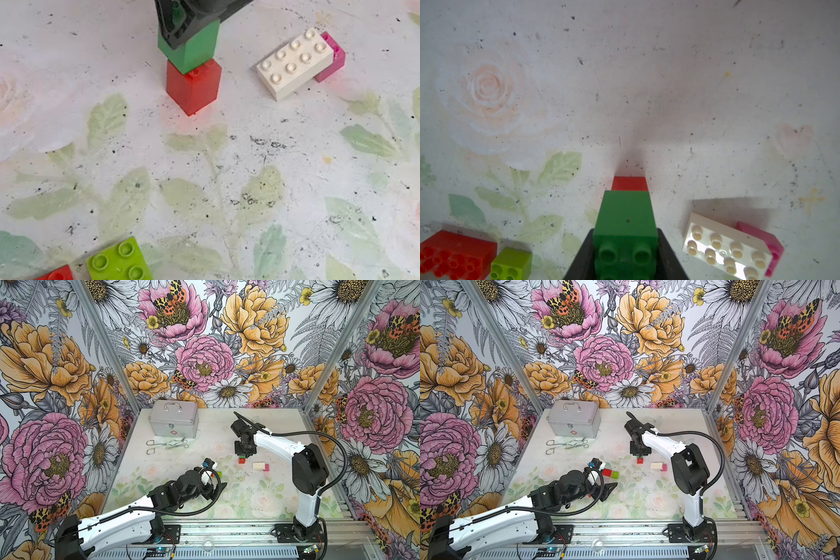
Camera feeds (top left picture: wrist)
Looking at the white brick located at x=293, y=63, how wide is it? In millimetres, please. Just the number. 38
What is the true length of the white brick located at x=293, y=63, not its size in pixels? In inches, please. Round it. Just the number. 3
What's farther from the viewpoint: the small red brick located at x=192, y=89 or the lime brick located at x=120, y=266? small red brick
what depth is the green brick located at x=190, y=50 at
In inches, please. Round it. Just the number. 11
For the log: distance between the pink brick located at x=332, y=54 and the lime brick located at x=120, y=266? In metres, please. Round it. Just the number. 0.24
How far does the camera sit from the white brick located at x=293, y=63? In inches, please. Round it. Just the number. 14
